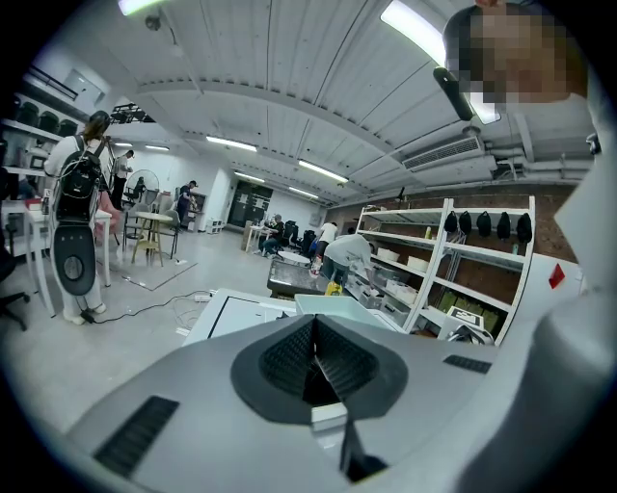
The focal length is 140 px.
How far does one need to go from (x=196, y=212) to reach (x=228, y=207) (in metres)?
1.448

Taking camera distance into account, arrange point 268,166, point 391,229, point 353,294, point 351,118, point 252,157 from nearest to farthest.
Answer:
point 351,118, point 353,294, point 391,229, point 252,157, point 268,166

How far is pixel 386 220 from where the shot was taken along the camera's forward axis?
3198 mm

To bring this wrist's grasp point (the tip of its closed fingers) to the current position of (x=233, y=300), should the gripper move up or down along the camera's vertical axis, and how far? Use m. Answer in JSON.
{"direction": "down", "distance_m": 0.148}

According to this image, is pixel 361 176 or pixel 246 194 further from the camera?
pixel 246 194

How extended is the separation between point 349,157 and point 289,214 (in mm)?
3174

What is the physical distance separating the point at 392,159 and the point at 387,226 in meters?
1.618

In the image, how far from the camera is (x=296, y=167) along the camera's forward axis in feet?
12.723

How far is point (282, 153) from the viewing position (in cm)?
350.8

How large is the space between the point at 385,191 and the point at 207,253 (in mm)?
4760

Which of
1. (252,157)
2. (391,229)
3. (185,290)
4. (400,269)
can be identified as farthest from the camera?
(252,157)

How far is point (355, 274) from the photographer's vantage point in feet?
9.896

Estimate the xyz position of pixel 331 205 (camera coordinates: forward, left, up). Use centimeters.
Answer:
(588.3, -82.4, 165.1)

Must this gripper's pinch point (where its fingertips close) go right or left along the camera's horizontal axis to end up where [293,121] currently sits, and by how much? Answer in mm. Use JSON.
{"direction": "left", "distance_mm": 332}

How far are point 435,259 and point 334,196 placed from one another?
4574mm

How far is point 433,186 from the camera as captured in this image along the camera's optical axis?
2.143m

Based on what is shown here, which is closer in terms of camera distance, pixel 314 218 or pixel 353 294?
pixel 353 294

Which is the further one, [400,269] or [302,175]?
[302,175]

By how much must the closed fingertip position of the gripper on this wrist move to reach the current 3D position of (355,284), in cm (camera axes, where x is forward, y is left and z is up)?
(265.9, -86.6, -73.4)

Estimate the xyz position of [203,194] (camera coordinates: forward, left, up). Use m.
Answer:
(4.134, 3.655, 1.746)

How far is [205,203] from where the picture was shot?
4.235 metres

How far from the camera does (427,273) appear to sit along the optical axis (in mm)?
1555

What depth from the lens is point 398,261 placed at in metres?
2.641

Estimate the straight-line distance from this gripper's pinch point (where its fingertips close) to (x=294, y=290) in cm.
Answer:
105.4

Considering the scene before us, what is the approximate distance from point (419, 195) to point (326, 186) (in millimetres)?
3374

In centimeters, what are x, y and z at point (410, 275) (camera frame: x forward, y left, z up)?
(230.6, -178.9, -55.9)

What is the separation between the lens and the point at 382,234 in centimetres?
247.5
